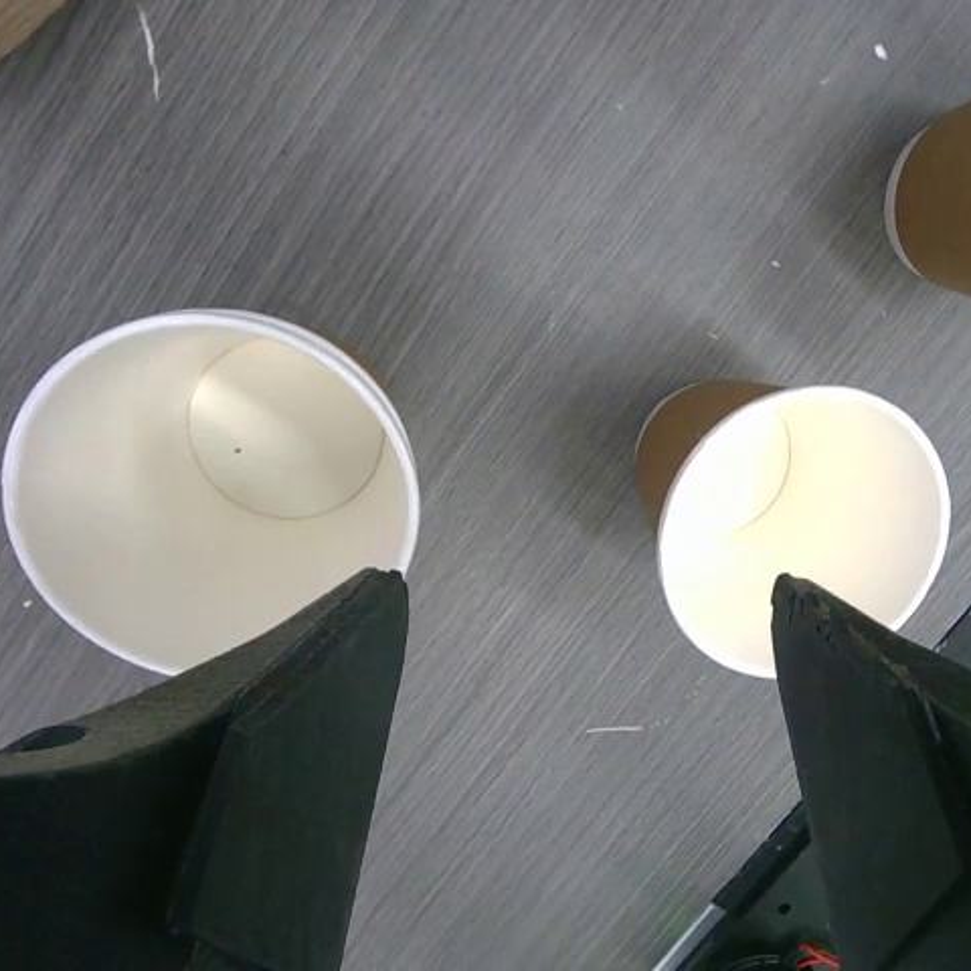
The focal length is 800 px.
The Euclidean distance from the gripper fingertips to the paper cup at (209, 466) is 16.6 cm.
